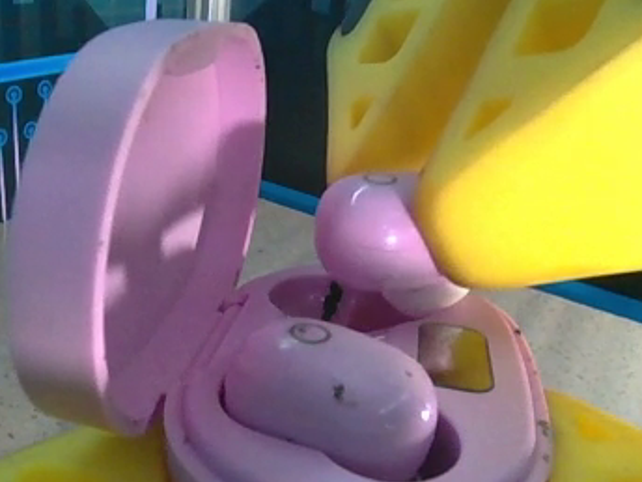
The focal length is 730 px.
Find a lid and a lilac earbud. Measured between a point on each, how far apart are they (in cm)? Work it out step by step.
Lid: pixel (129, 230), depth ≈ 7.4 cm
Lilac earbud: pixel (320, 385), depth ≈ 6.5 cm
Difference in the image plane ≈ 2.4 cm
Depth difference = 7.4 - 6.5 = 0.9 cm
Total distance = sqrt(difference in the image plane^2 + depth difference^2) = sqrt(2.4^2 + 0.9^2) = 2.6 cm
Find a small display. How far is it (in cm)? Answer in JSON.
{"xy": [452, 352], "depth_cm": 8.3}
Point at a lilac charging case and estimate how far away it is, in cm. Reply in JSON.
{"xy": [129, 316], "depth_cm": 7.4}
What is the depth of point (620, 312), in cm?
73.2
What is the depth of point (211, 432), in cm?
6.4
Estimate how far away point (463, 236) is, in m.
0.08
